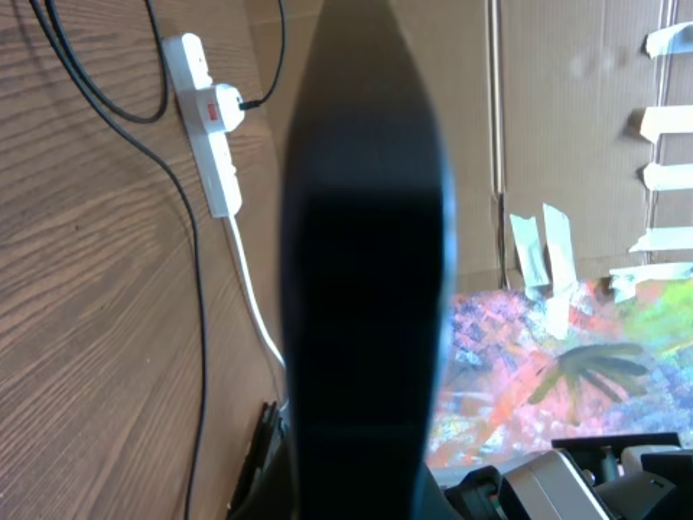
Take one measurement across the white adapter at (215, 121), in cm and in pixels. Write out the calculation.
True span ~ 20.3 cm
Edge pixels: (190, 33), (240, 205)
Apparent span = sqrt((240 - 190)**2 + (205 - 33)**2) = 179 px
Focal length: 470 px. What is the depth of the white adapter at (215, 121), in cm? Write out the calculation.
Distance from the camera = focal length * true span / apparent span = 470 * 20.3 / 179 = 53.3 cm
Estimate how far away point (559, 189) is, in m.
0.967
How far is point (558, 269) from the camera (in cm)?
103.8
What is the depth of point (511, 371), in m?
1.156
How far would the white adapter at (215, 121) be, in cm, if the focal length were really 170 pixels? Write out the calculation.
Distance from the camera = focal length * true span / apparent span = 170 * 20.3 / 179 = 19.3 cm
